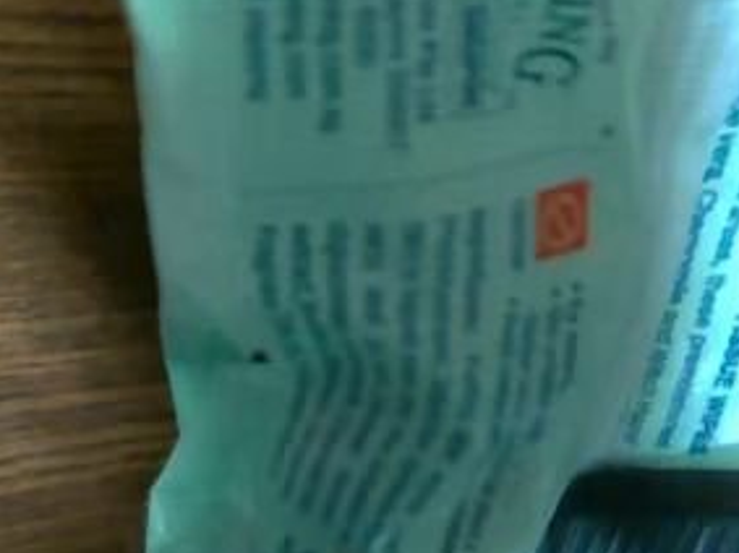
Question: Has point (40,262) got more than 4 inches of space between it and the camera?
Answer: no

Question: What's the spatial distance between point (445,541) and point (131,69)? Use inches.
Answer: 2.6

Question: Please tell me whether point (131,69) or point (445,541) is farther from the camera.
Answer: point (445,541)

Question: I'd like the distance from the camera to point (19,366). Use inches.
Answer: 3.1

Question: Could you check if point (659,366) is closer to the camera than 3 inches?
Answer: no

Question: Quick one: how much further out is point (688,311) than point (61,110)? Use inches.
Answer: 1.6

